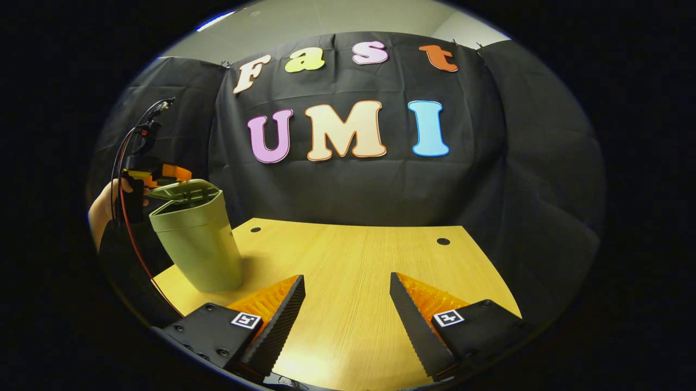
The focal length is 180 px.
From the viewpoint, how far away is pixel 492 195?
2.027ft

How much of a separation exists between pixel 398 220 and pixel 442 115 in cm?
57.2

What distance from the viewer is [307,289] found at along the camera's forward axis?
0.41m

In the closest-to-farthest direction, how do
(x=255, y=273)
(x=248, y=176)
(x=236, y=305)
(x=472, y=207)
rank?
1. (x=236, y=305)
2. (x=255, y=273)
3. (x=472, y=207)
4. (x=248, y=176)

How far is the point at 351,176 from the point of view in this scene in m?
0.75

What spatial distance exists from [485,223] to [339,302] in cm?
79.1

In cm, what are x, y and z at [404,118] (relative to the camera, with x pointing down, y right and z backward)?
(-44.2, 25.6, -61.2)

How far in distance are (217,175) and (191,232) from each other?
86.2 cm

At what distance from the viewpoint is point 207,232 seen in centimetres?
31.3

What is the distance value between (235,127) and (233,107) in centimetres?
17.2

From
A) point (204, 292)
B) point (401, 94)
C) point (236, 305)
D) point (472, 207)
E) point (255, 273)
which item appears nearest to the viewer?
point (236, 305)

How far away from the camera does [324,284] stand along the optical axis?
0.43 m

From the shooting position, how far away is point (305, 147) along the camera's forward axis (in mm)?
751

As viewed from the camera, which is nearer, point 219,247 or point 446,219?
point 219,247

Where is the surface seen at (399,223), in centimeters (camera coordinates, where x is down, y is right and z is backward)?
(5.5, 25.8, -77.6)

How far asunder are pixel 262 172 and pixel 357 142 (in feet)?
1.66

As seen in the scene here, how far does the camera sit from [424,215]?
0.74 m

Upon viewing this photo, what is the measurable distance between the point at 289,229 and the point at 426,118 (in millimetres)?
813

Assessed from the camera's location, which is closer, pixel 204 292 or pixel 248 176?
pixel 204 292

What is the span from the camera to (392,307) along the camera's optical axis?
34.0 cm

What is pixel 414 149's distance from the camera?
647 millimetres

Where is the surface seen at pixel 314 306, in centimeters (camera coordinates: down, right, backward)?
(24.5, -6.5, -35.8)
